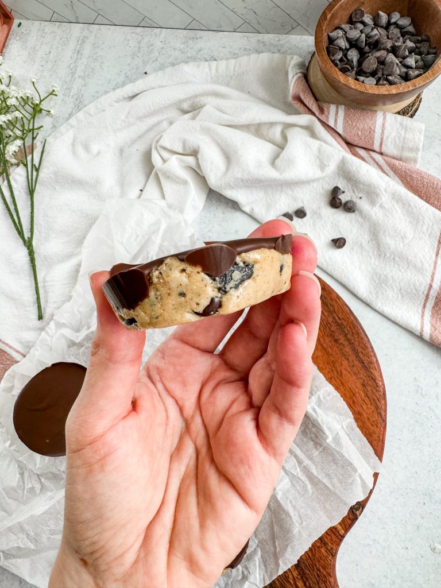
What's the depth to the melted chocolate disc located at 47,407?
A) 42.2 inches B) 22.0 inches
B) 22.0 inches
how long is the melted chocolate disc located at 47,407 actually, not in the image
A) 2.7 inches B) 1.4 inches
A) 2.7 inches
